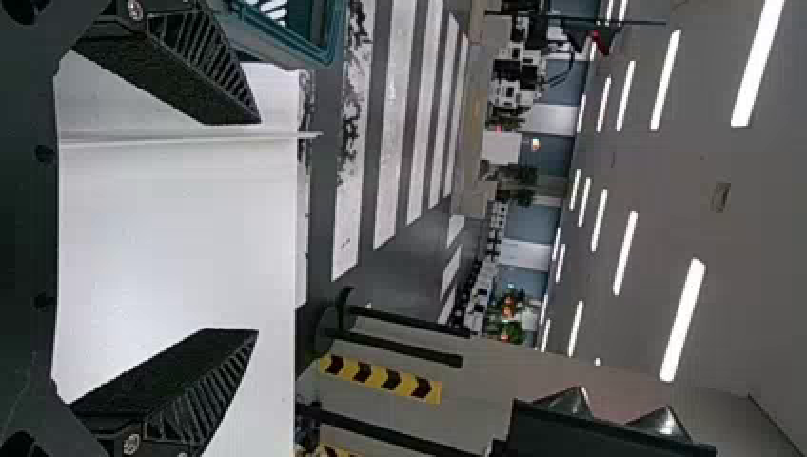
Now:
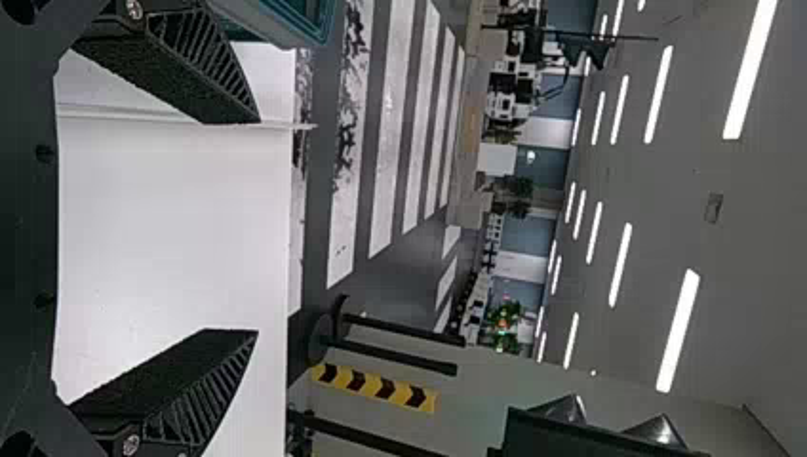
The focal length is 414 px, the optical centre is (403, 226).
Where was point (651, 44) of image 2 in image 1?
[659, 29]
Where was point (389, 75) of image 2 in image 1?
[392, 65]
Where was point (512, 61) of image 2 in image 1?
[517, 48]
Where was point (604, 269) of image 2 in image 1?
[608, 257]
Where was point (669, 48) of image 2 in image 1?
[676, 33]
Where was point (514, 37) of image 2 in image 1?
[519, 23]
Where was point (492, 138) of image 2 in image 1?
[496, 125]
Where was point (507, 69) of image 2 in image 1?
[511, 56]
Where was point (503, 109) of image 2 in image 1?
[507, 96]
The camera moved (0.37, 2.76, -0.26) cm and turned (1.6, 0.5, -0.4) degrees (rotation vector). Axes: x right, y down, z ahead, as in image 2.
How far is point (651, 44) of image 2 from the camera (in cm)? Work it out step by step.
In image 1: (659, 29)
Lens distortion: small
With the camera's turn undone = (659, 29) rotated by (-1.6, -0.5, 0.4) degrees = (652, 46)
Disparity in y = 46 − 44 = 2 px, too small to triangulate
Depth by eye ≈ 629.7 cm
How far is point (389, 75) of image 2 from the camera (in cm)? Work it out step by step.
In image 1: (392, 65)
Lens distortion: small
With the camera's turn undone = (392, 65) rotated by (-1.6, -0.5, 0.4) degrees = (390, 78)
Disparity in y = 78 − 75 = 3 px, too small to triangulate
Depth by eye ≈ 306.3 cm
